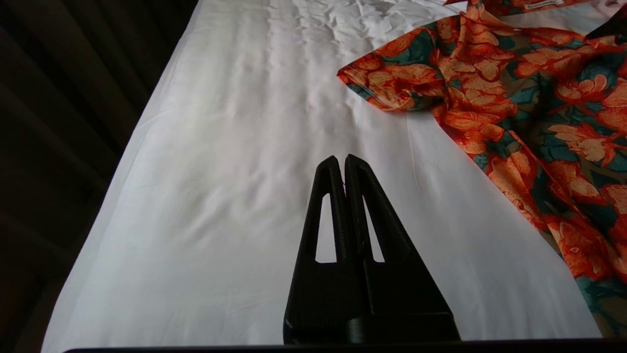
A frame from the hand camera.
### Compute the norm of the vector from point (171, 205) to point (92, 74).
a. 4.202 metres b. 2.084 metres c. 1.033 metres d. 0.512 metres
c

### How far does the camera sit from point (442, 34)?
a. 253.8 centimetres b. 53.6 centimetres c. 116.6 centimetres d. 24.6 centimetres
b

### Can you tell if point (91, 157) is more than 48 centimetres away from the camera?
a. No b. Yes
b

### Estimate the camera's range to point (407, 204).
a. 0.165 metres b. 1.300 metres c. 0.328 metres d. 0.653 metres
c

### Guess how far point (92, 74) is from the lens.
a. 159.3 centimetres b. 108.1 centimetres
b

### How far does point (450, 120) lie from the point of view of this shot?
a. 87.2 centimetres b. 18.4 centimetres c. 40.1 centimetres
c

